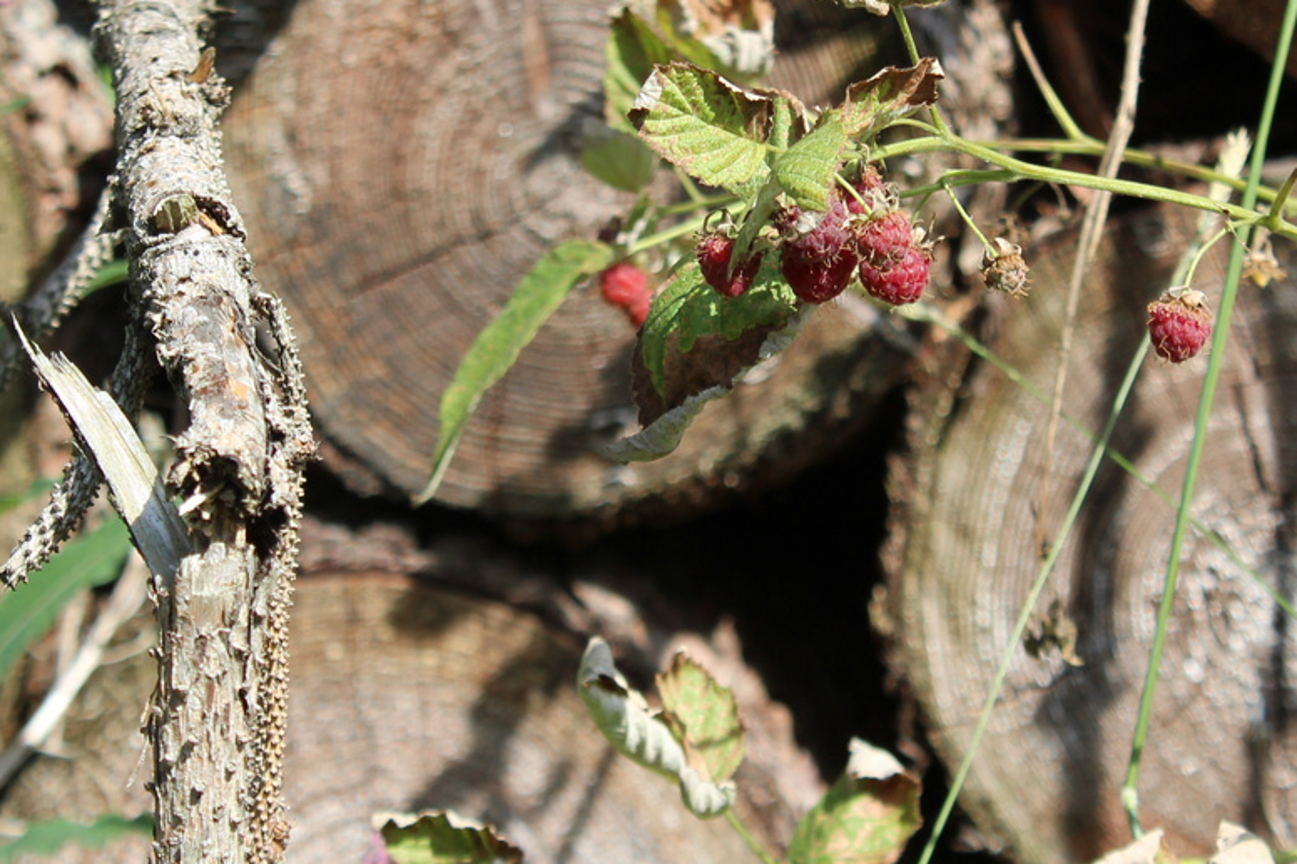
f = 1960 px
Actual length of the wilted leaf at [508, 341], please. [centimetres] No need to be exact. 8 centimeters
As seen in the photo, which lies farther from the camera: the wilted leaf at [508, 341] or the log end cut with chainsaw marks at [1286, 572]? the log end cut with chainsaw marks
